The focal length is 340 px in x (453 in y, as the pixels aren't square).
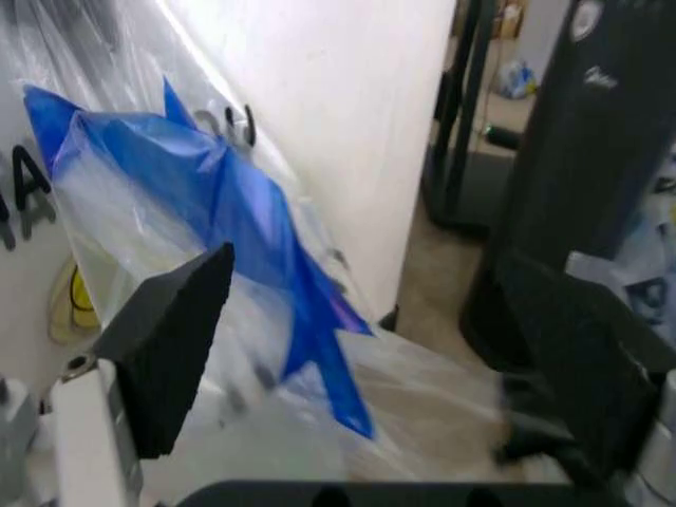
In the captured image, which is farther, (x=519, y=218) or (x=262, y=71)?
(x=519, y=218)

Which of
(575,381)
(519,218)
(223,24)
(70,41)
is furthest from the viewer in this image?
(519,218)

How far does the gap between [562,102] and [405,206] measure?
0.294 metres

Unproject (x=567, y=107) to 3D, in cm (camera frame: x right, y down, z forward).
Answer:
(38.9, -18.6, 58.5)

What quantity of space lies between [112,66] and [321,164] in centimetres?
25.5

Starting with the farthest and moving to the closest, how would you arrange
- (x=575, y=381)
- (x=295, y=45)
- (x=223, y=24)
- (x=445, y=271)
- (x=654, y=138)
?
(x=445, y=271) > (x=654, y=138) > (x=295, y=45) > (x=223, y=24) > (x=575, y=381)

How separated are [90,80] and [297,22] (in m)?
0.195

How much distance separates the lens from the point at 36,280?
0.784 ft

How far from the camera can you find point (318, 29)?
37.2 cm

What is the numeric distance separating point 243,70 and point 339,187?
20.1cm

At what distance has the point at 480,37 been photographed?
0.994 meters

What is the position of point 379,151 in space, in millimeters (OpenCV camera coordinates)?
(64, -117, 532)

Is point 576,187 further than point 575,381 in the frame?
Yes

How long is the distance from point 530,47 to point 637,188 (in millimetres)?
2096

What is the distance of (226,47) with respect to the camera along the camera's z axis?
31.1 cm

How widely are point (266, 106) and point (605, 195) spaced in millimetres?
559

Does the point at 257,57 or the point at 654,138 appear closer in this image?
the point at 257,57

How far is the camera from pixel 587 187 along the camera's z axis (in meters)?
0.582

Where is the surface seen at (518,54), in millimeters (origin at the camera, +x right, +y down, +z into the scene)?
(1189, -988, 2284)

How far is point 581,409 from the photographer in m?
0.092

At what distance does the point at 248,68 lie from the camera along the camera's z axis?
0.333 m

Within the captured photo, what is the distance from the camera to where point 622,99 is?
52.2 cm

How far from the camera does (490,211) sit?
1.112 meters
